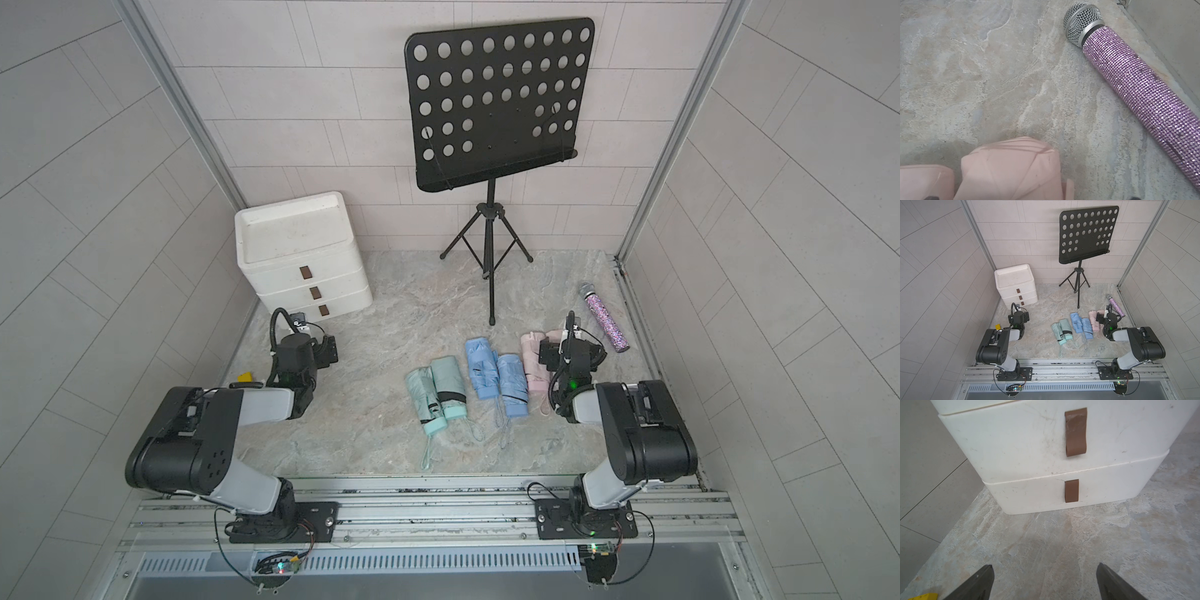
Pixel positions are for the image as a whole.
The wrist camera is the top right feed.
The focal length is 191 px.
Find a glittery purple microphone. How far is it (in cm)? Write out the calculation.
Location: (1150, 104)
Edges: (1139, 120), (1171, 90)
Size in the image = √((1171 - 1139)² + (120 - 90)²) = 44 px
True size ≈ 4.0 cm
Depth = focal length × true size / size in the image = 191 × 4.0 / 44 = 17.4 cm
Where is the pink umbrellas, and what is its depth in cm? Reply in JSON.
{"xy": [1007, 189], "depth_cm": 11.5}
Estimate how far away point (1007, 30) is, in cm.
28.5
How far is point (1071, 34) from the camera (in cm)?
24.6
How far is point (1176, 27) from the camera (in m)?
0.313
